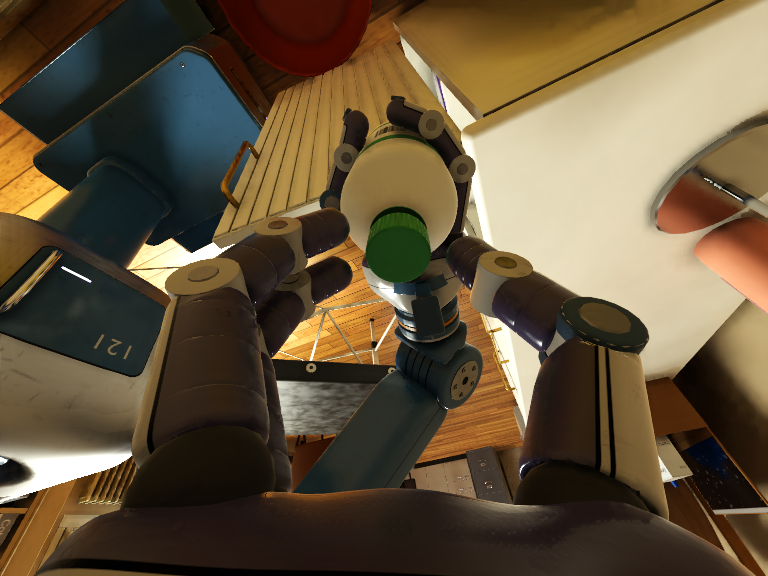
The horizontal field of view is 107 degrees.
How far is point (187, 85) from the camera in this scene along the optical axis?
2.084ft

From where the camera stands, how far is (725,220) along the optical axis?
418mm

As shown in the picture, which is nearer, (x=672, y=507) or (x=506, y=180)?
(x=506, y=180)

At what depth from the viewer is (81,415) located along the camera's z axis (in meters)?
0.32

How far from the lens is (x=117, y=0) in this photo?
708 millimetres

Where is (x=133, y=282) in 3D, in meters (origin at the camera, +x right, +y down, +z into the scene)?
(-0.373, -0.008, 0.427)

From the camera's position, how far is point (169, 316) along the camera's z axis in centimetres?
6.2

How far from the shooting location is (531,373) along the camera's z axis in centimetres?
77.3

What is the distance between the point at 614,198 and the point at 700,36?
0.16 meters

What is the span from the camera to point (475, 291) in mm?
107

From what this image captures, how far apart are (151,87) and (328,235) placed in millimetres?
829

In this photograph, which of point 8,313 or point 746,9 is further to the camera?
point 8,313

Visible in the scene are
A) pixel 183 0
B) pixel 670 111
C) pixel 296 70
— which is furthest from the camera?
pixel 296 70

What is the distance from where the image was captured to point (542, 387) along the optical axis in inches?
2.61

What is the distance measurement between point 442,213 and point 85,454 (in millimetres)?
481

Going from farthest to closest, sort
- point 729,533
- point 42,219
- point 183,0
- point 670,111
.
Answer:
1. point 729,533
2. point 183,0
3. point 42,219
4. point 670,111

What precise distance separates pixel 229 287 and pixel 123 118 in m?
0.91

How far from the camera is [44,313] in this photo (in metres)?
0.32

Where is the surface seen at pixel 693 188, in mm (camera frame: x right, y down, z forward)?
(381, -122, 353)

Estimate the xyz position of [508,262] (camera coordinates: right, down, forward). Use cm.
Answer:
(4.4, -0.9, 10.1)

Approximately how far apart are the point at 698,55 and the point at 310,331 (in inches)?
72.28

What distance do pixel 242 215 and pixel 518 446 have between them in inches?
255.13
